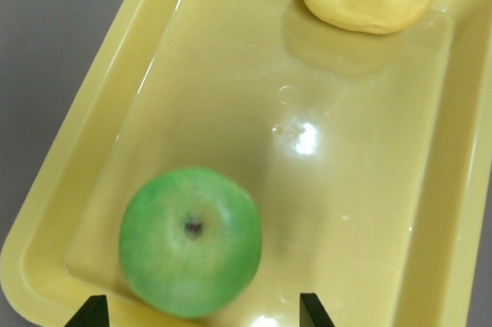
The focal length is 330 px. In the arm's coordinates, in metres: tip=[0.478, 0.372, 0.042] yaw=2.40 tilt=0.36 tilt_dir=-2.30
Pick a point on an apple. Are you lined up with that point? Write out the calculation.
Apple: pixel (191, 239)
Where the gripper would land: (204, 300)
Error right in the image ≈ -0.004 m
Error up in the image ≈ 0.030 m
Image right, in the arm's axes = (cos(yaw), sin(yaw)) = (cos(2.40), sin(2.40)) = (-0.737, 0.675)
Image up, in the arm's axes = (-sin(yaw), cos(yaw)) = (-0.675, -0.737)
Move = error right × image right + error up × image up = -0.004 × (-0.737, 0.675) + 0.030 × (-0.675, -0.737) = (-0.017, -0.025) m
Target = tip + move = (0.478, 0.372) + (-0.017, -0.025) = (0.461, 0.347) m
Length of the move = √((-0.017)² + (-0.025)²) = 0.030 m
Lined up (within 0.02 m)? 0.030 ≥ 0.02, so no
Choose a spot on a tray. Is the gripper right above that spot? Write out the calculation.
Tray: pixel (354, 135)
Where the gripper would land: (204, 300)
Error right in the image ≈ 0.104 m
Error up in the image ≈ 0.106 m
Image right, in the arm's axes = (cos(yaw), sin(yaw)) = (cos(2.40), sin(2.40)) = (-0.737, 0.675)
Image up, in the arm's axes = (-sin(yaw), cos(yaw)) = (-0.675, -0.737)
Move = error right × image right + error up × image up = 0.104 × (-0.737, 0.675) + 0.106 × (-0.675, -0.737) = (-0.148, -0.008) m
Target = tip + move = (0.478, 0.372) + (-0.148, -0.008) = (0.330, 0.364) m
Length of the move = √((-0.148)² + (-0.008)²) = 0.148 m
Lined up (within 0.02 m)? 0.148 ≥ 0.02, so no
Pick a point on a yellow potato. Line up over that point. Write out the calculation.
Yellow potato: pixel (380, 7)
Where the gripper would land: (204, 300)
Error right in the image ≈ 0.119 m
Error up in the image ≈ 0.188 m
Image right, in the arm's axes = (cos(yaw), sin(yaw)) = (cos(2.40), sin(2.40)) = (-0.737, 0.675)
Image up, in the arm's axes = (-sin(yaw), cos(yaw)) = (-0.675, -0.737)
Move = error right × image right + error up × image up = 0.119 × (-0.737, 0.675) + 0.188 × (-0.675, -0.737) = (-0.215, -0.058) m
Target = tip + move = (0.478, 0.372) + (-0.215, -0.058) = (0.263, 0.314) m
Length of the move = √((-0.215)² + (-0.058)²) = 0.223 m
Lined up before moving (within 0.02 m)? 0.223 ≥ 0.02, so no
